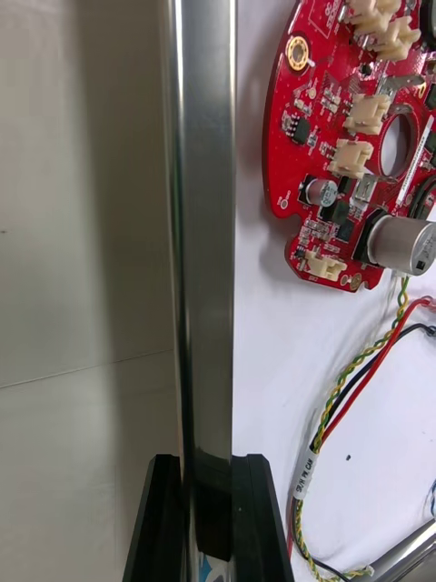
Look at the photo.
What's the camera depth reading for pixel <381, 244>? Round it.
From the viewpoint of this photo, pixel <381, 244> is 12 centimetres away.
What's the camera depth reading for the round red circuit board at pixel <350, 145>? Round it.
From the viewpoint of this photo, the round red circuit board at pixel <350, 145> is 11 centimetres away.
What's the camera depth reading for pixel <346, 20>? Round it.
From the viewpoint of this photo, pixel <346, 20> is 10 centimetres away.
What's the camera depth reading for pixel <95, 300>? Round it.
From the viewpoint of this photo, pixel <95, 300> is 10 centimetres away.
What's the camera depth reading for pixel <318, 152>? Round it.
From the viewpoint of this photo, pixel <318, 152> is 11 centimetres away.
